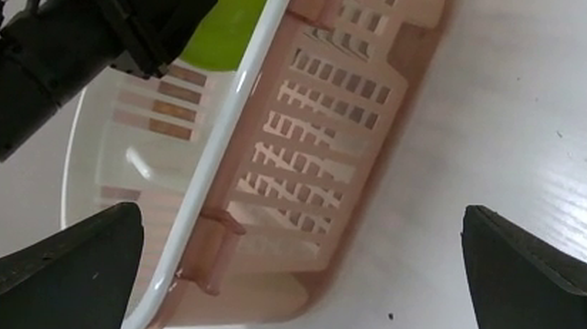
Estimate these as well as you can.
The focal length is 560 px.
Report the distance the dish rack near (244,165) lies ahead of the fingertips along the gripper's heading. 0.14m forward.
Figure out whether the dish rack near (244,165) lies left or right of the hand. left
